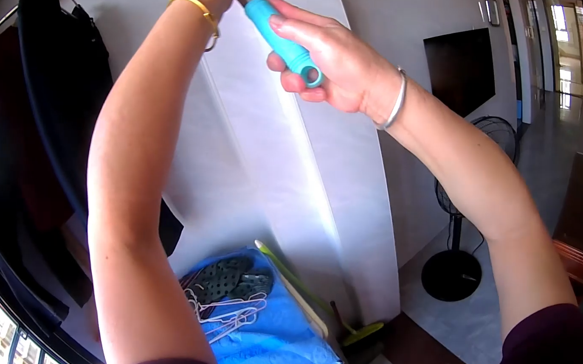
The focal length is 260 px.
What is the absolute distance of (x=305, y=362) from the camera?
0.561m

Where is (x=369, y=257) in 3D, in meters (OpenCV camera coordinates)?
(0.317, 0.310, 1.016)

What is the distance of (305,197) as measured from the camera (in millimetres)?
901

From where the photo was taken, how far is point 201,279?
82.7 cm

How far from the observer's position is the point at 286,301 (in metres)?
0.720

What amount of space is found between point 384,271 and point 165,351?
1.107m

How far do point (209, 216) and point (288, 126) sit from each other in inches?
17.92

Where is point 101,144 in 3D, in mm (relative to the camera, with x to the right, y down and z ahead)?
(-145, -27, 160)

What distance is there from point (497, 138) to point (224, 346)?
1.256m

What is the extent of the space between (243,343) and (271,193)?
48.6 cm

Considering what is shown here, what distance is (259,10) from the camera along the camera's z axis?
21.3 centimetres

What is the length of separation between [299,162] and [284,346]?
0.560 meters

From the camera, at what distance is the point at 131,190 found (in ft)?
0.543

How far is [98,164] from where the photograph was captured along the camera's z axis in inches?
6.25

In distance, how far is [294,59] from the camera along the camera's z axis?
0.724 feet

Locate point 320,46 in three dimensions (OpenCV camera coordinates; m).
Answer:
(0.023, -0.110, 0.193)

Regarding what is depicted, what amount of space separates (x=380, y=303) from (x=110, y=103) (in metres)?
1.324

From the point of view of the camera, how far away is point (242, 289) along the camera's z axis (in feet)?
2.605
